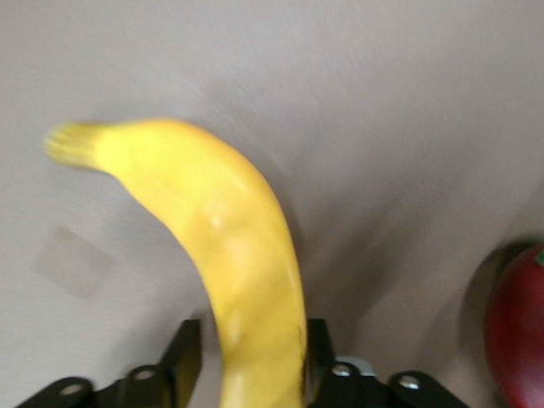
**Please estimate how far the point at x=326, y=63 lies from the point at x=34, y=402. In meters, please. Digits only.**
0.151

**What's the 3D distance the point at x=2, y=97 to the point at x=347, y=228, in meters? Digits only.**
0.153

**Camera distance of the point at x=2, y=97, in meters? Digits only.**
0.154

**Please identify which of the point at x=34, y=402 and the point at x=326, y=63 is nearest the camera.**
point at x=34, y=402

